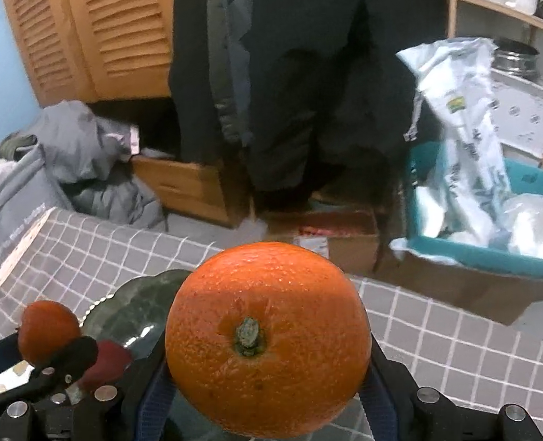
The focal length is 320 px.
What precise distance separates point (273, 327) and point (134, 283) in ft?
1.06

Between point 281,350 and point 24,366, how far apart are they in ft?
1.44

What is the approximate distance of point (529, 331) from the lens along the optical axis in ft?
2.05

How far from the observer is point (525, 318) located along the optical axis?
655mm

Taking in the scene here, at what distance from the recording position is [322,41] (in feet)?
1.37

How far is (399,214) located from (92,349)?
1.736 feet

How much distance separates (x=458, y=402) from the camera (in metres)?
0.25

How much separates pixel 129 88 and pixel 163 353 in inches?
32.04

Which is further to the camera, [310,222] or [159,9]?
[310,222]

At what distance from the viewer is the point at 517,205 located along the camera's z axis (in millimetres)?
429

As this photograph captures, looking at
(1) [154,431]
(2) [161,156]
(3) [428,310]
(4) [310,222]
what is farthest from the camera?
(2) [161,156]

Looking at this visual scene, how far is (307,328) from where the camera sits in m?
0.08

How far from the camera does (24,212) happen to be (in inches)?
18.78

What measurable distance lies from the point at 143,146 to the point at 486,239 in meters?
0.96

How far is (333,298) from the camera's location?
8.8cm

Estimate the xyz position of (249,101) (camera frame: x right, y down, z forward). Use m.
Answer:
(-0.037, -0.205, 0.524)

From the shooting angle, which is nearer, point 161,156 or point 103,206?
point 103,206

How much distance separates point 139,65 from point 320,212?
1.916 ft

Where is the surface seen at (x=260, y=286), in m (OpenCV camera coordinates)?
(-0.003, 0.018, 0.085)

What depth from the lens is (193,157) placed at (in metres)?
0.66

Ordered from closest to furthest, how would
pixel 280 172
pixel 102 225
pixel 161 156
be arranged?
pixel 102 225
pixel 280 172
pixel 161 156

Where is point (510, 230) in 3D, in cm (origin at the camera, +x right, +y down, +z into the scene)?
(40.8, 0.5, 43.5)

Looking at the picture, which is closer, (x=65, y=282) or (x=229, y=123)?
(x=65, y=282)
